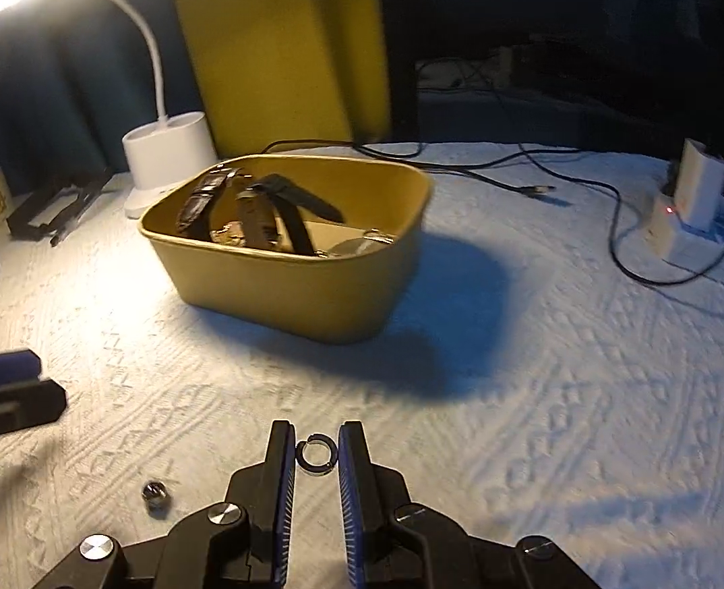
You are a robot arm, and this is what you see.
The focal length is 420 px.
**Range to the spot at (104,532)? Round it.**
13 cm

**Give me the direct distance from the spot at (476,70) to the spot at (253,584). Round it.**
46 cm

**Estimate the camera's range to the spot at (476,70). Round it.**
39 cm

**what depth is the spot at (490,107) at
Round it.**
41 cm

**How far off is the spot at (194,289) from whoever took this picture? Round it.**
23 cm

**Say the depth of the spot at (467,542). Round it.**
6 cm

**Please report the distance between the lens and the spot at (369,81). Round it.**
40 cm

